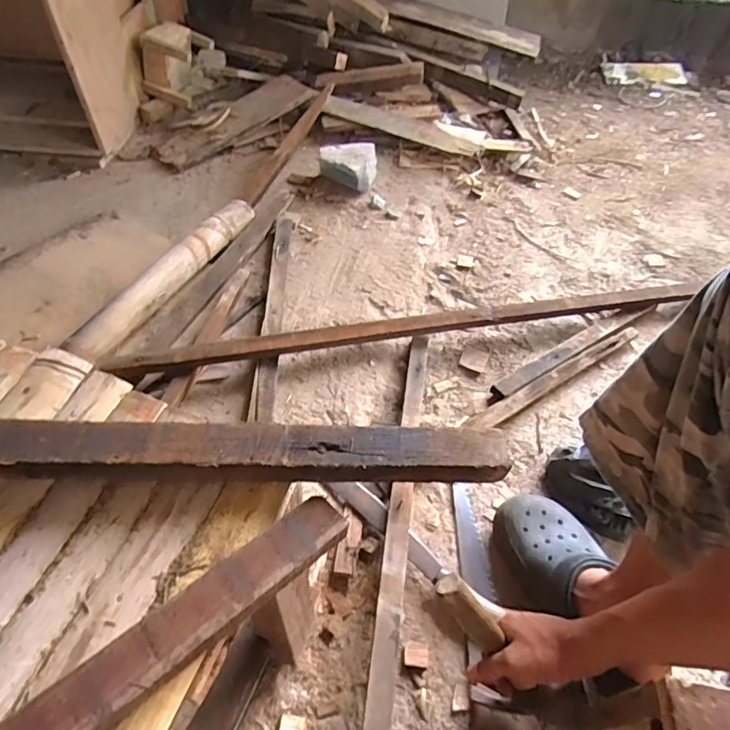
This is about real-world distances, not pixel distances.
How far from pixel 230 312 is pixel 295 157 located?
1.864 feet

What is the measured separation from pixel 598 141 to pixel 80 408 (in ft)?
5.12

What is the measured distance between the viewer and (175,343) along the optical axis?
891 mm

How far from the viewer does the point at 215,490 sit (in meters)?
0.32

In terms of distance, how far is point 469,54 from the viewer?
1.46 metres

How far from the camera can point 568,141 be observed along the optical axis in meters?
1.46

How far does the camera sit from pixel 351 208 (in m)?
1.16

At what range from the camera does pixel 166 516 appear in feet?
1.01

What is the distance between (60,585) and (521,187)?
1.29m

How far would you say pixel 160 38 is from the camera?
1293mm

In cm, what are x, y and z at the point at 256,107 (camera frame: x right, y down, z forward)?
(-27.4, -64.9, 130.8)

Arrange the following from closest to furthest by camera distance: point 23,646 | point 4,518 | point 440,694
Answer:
point 23,646 < point 4,518 < point 440,694

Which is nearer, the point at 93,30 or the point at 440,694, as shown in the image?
the point at 440,694

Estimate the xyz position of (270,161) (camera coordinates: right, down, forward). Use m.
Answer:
(-0.221, -0.476, 1.211)

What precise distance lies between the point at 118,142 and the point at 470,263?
88.2cm

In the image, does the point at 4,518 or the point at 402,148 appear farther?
the point at 402,148

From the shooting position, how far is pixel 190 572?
0.953 feet

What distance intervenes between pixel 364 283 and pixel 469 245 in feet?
0.96

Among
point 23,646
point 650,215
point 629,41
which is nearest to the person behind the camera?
point 23,646

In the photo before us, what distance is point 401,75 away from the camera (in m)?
1.34

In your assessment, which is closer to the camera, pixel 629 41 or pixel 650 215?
pixel 650 215

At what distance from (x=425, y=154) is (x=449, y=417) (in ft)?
2.41

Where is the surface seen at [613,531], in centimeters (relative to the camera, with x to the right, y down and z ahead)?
(35.7, 23.9, 74.4)
